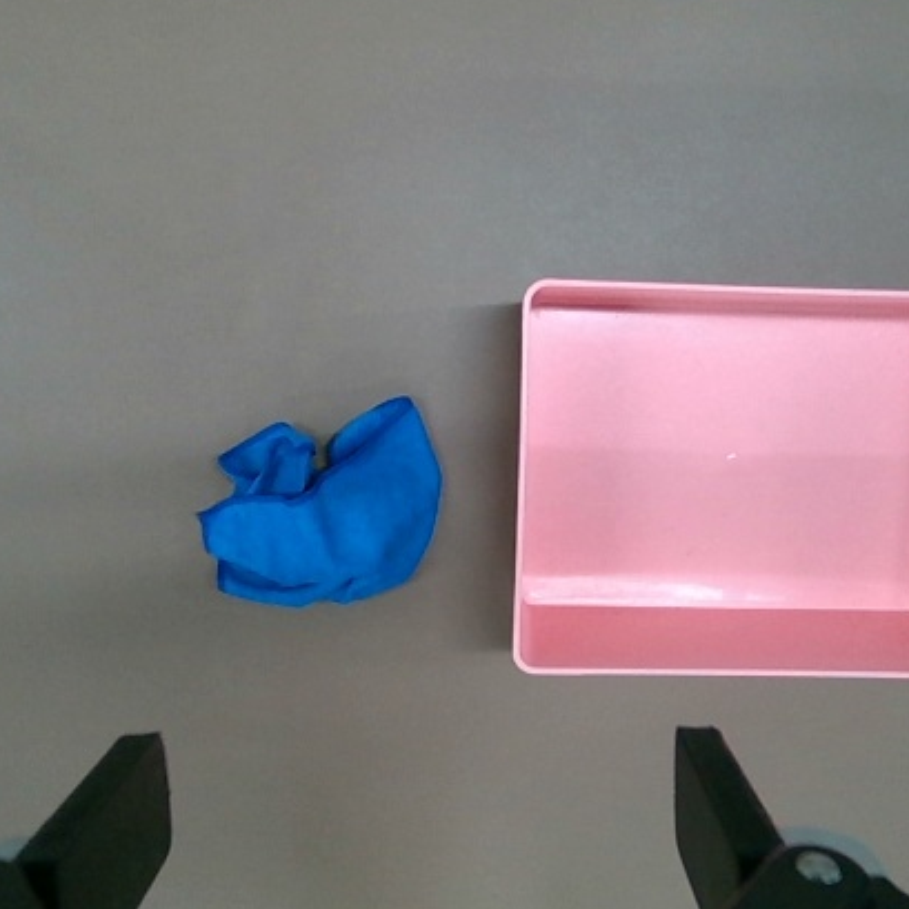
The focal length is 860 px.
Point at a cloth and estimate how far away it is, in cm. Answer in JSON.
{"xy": [336, 530], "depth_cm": 58.1}
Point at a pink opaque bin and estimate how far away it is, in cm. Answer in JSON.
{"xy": [776, 478], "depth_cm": 61.9}
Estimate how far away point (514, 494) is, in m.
0.62
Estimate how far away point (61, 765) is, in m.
0.65
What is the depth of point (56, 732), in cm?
64.4
